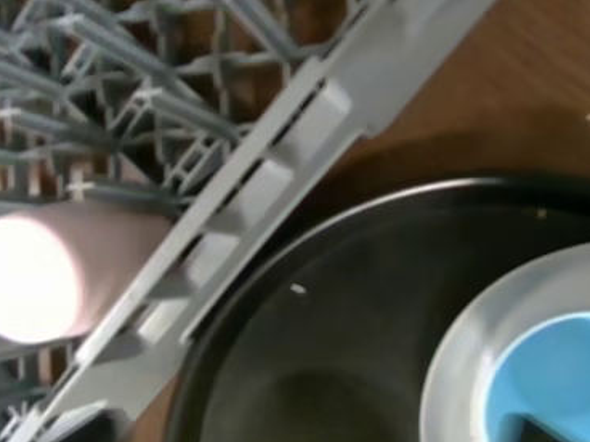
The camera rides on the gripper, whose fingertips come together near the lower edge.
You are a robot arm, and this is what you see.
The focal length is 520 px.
[INFO] the round black tray near (295, 401) lateral offset from the gripper axis: left: 1.0 cm
[INFO] remaining TCP advance to the round black tray near (295, 401): 16.1 cm
